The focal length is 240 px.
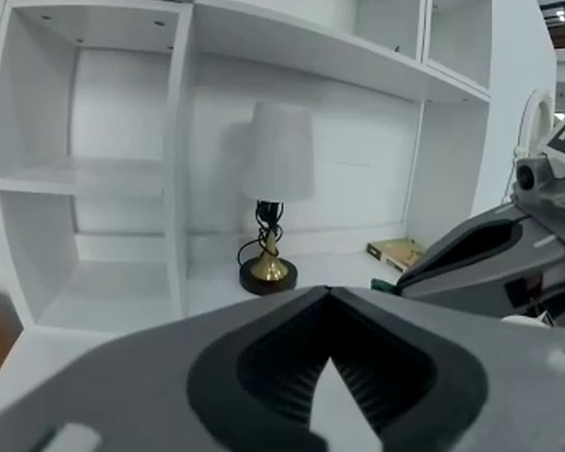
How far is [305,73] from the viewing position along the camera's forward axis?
521mm

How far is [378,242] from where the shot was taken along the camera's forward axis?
0.761 meters

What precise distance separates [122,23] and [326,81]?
1.534 ft

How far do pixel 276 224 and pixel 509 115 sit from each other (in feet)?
4.257

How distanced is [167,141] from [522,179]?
365 mm

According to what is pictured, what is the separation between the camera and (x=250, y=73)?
1.613ft

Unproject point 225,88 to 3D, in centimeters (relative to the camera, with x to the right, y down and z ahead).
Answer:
(-13.8, -30.2, 49.2)

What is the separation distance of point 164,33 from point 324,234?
601 mm

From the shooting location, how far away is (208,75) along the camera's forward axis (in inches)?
18.47

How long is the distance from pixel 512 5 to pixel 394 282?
5.007 feet

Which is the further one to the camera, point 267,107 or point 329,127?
point 329,127

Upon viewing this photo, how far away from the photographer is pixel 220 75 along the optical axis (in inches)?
18.77

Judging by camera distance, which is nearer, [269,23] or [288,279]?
[269,23]

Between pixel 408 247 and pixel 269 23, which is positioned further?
pixel 408 247

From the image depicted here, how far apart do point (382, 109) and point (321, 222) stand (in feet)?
1.268

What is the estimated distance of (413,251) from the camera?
2.291 ft

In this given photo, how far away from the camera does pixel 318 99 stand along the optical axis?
21.97 inches

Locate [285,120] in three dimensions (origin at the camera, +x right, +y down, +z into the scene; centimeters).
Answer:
(0.2, -17.8, 39.1)

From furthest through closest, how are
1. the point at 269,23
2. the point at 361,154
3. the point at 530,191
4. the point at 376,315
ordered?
the point at 361,154 → the point at 269,23 → the point at 530,191 → the point at 376,315

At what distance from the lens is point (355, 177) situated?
0.681 m

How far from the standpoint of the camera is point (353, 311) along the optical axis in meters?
0.095

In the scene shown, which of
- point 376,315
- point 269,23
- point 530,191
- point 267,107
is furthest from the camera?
point 267,107

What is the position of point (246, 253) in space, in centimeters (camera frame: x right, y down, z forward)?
(-9.0, 7.0, 63.6)
